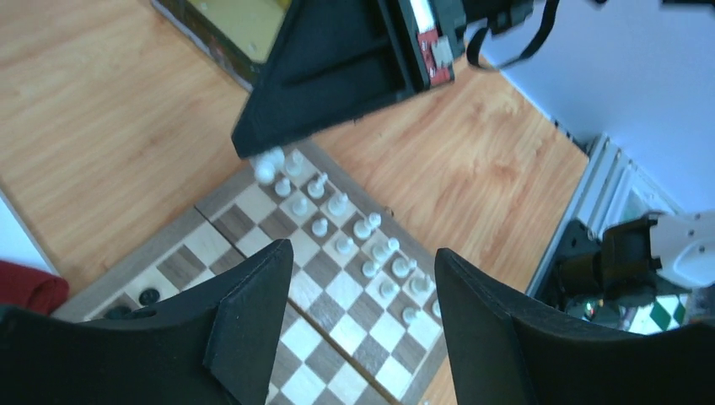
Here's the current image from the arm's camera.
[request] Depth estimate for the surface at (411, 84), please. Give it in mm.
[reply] Close to 144 mm.
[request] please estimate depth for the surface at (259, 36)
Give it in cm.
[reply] It's roughly 45.7 cm from the lens.
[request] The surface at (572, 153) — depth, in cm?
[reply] Estimated at 60.5 cm.
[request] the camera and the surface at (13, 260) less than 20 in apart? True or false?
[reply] true
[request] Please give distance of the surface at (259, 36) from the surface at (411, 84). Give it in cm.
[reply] That's roughly 38.5 cm.
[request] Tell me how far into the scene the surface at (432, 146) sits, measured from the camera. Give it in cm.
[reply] 50.4 cm or so.
